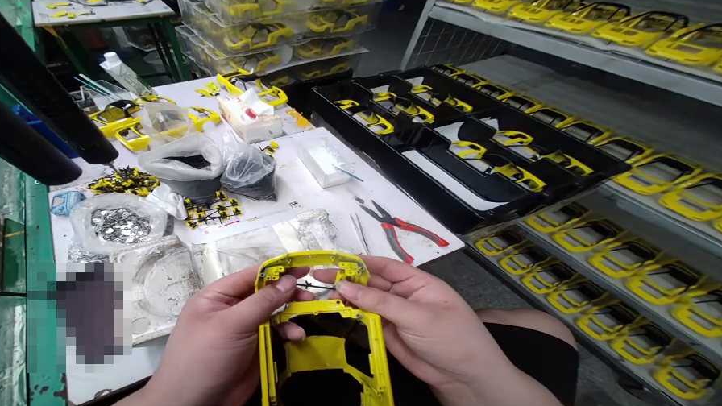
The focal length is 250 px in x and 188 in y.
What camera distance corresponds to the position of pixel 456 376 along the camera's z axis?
198 millimetres

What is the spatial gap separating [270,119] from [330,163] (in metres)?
0.188

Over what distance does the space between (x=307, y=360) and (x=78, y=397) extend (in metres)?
0.289

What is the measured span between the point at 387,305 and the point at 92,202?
1.634 feet

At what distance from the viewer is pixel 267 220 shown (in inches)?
16.08

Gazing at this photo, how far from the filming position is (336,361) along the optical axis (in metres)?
0.220

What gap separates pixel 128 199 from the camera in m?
0.328

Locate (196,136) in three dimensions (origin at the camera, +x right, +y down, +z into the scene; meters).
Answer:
(-0.274, -0.153, 0.396)

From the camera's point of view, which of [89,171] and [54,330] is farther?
[89,171]

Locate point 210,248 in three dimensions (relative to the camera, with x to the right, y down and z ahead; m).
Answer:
(-0.227, 0.091, 0.339)

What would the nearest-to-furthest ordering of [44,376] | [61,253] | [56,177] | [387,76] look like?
[44,376], [61,253], [56,177], [387,76]

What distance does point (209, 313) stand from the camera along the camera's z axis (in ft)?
0.505

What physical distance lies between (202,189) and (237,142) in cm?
11.9

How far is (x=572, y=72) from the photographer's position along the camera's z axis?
52.91 inches

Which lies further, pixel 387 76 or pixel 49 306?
pixel 387 76

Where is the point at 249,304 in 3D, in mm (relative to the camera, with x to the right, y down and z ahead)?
(-80, 100, 164)

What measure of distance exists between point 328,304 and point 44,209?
1.882 ft

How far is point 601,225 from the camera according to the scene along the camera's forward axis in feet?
3.725

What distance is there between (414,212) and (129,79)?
0.784 meters

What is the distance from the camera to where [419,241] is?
0.462m

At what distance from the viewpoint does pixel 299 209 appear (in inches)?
17.74

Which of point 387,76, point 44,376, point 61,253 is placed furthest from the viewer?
point 387,76
